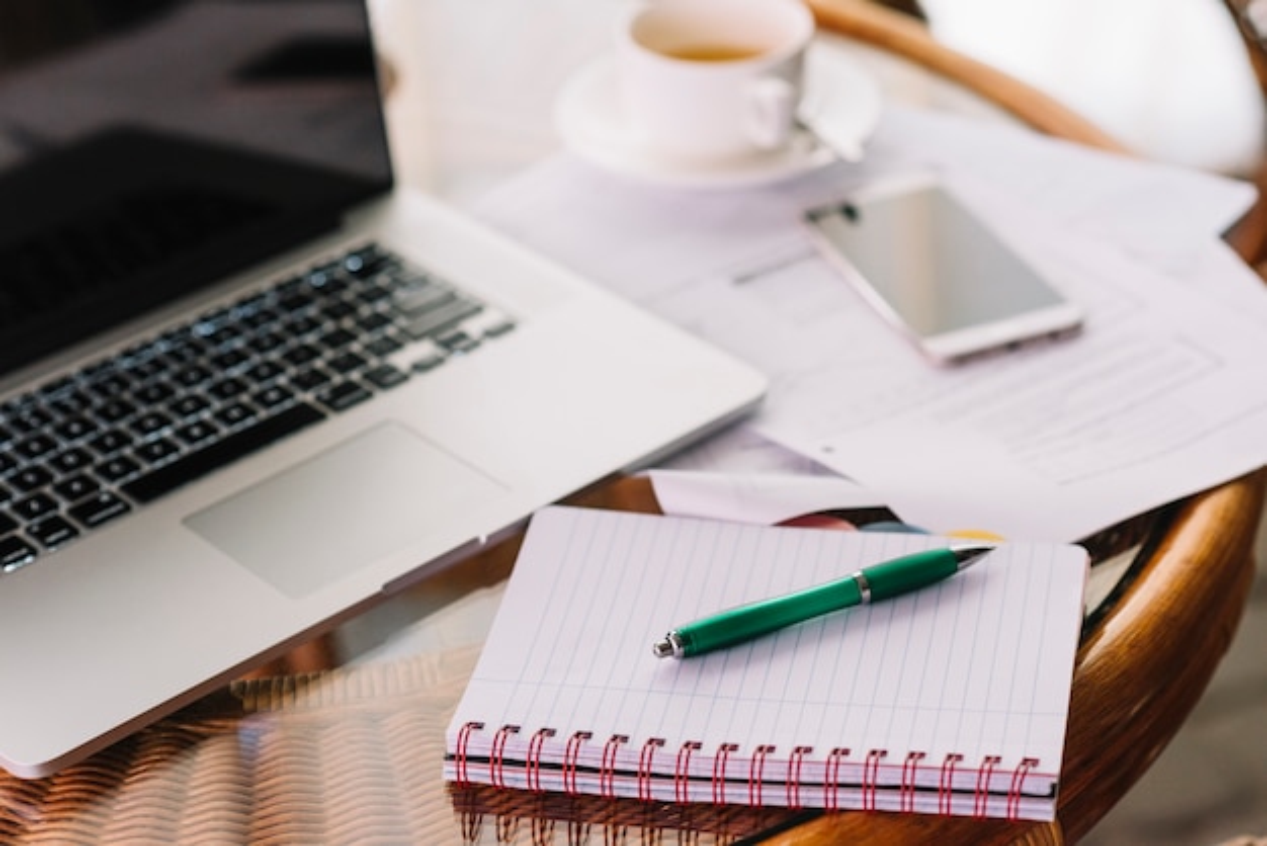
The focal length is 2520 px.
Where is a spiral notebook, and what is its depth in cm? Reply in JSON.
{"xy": [784, 691], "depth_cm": 84.5}
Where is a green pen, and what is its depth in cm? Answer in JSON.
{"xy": [818, 602], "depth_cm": 86.9}
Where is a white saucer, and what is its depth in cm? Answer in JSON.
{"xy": [806, 150], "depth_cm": 113.4}
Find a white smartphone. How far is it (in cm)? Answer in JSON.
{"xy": [940, 274], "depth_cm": 104.6}
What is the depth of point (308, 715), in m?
0.89
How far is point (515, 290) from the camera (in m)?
1.06
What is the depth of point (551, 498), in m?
0.94
